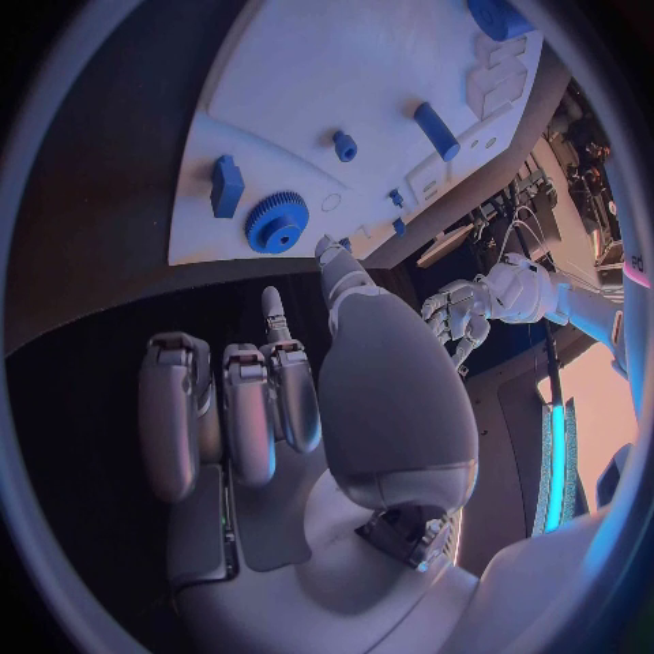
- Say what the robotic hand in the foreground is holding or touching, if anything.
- Nothing clearly held; a fingertip is near the board
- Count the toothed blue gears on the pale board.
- There is one toothed blue gear on the board.
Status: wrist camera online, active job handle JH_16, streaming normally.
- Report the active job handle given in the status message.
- The active job handle is JH_16.
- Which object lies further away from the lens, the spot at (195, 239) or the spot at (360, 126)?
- the spot at (195, 239)
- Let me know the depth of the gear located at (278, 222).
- ~14.6 cm
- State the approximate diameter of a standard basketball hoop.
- About 46 cm (18 inches)
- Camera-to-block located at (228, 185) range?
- ~8.0 cm
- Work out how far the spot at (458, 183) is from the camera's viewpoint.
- ~25.8 cm
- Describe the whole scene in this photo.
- A grey and white robotic hand reaches toward a pale board that has several blue parts on it, including a toothed gear and a cylinder. Another robotic hand is visible on the right, near cables and equipment. A bright cyan light strip glows at the lower right, and the view is framed by a dark, round lens edge.
